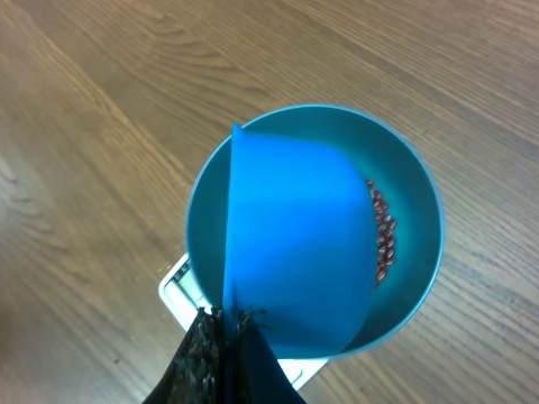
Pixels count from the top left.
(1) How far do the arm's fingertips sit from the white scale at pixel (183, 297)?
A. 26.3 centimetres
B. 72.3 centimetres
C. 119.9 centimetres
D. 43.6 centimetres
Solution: A
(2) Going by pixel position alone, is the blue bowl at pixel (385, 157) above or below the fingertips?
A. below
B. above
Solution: B
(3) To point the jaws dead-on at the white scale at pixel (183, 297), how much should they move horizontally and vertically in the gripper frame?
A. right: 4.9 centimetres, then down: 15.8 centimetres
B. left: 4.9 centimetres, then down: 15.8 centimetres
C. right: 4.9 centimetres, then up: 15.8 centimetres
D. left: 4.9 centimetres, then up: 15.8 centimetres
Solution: B
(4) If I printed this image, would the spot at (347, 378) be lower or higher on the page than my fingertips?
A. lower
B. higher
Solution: A
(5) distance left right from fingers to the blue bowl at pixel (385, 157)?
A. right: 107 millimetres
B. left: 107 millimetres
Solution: A
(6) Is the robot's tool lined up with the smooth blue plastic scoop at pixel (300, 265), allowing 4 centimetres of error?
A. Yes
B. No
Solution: A
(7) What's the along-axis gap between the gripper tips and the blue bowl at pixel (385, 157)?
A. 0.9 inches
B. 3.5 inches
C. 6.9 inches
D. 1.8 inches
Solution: C
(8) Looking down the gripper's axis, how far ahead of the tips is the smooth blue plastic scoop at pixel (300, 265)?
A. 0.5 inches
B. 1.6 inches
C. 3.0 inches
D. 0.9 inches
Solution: A
